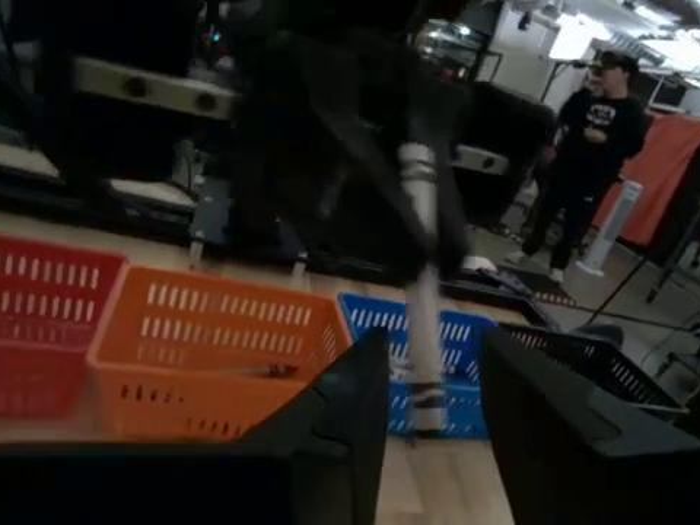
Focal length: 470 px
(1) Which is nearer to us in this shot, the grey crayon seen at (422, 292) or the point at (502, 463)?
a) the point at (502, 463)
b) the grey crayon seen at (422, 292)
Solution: a
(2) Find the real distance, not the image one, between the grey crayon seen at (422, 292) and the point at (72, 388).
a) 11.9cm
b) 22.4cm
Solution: b
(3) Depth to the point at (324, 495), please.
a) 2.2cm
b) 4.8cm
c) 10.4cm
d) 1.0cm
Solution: b
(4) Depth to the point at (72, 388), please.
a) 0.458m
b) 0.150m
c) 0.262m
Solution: c
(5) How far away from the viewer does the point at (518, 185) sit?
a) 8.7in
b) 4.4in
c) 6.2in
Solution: a
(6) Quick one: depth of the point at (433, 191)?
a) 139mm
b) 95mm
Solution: a
